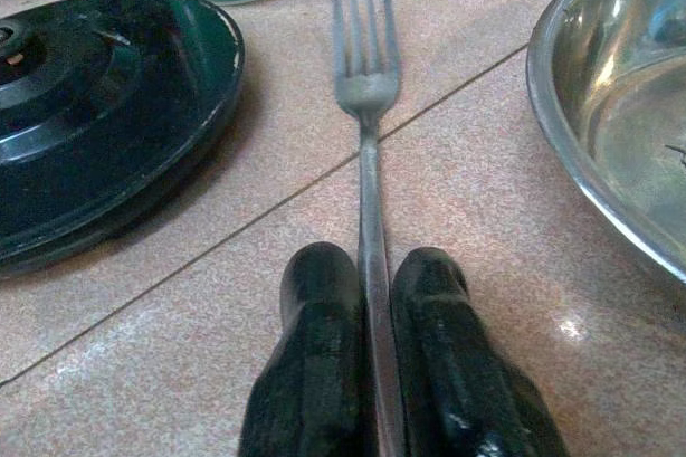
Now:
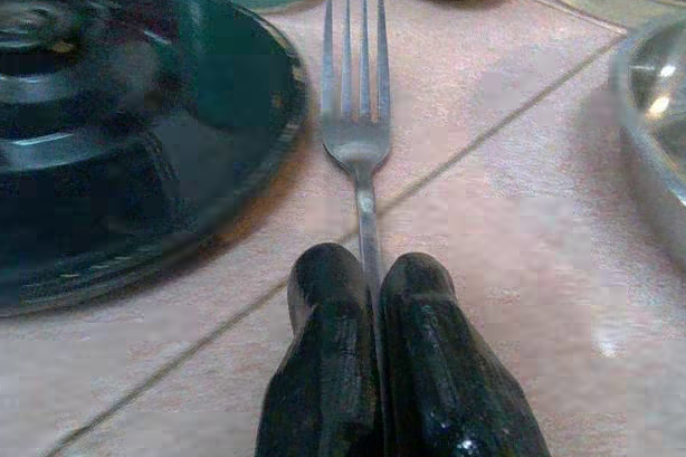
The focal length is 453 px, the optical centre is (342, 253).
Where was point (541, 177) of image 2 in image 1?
[464, 145]
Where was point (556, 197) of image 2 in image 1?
[474, 165]
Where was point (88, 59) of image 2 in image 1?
[41, 66]
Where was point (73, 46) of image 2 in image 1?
[24, 56]
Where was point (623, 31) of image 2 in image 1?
out of view
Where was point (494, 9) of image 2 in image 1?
out of view
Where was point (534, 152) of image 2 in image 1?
[465, 119]
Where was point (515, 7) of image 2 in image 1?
out of view
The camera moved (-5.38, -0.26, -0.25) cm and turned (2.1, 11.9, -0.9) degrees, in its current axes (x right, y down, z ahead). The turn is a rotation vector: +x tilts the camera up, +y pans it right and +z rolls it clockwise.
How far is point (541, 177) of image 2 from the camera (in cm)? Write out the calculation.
In image 1: (464, 145)
Lens distortion: small
Corrected for the turn = (464, 145) rotated by (-2.1, -11.9, 0.9) degrees = (368, 167)
Parallax in x = 368 - 541 = -173 px
Pixels from centre = 368 - 342 = 26 px
Depth = (focal length * move right - pixels from centre * move ahead) / parallax = (453 * (-5.38) - 26 * (-0.25)) / (-173) = (-2437.14 - (-6.5)) / (-173) = -2430.64 / (-173) = 14.0 cm
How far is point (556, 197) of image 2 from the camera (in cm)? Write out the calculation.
In image 1: (474, 165)
Lens distortion: small
Corrected for the turn = (474, 165) rotated by (-2.1, -11.9, 0.9) degrees = (377, 186)
Parallax in x = 377 - 556 = -179 px
Pixels from centre = 377 - 342 = 35 px
Depth = (focal length * move right - pixels from centre * move ahead) / parallax = (453 * (-5.38) - 35 * (-0.25)) / (-179) = (-2437.14 - (-8.75)) / (-179) = -2428.39 / (-179) = 13.6 cm
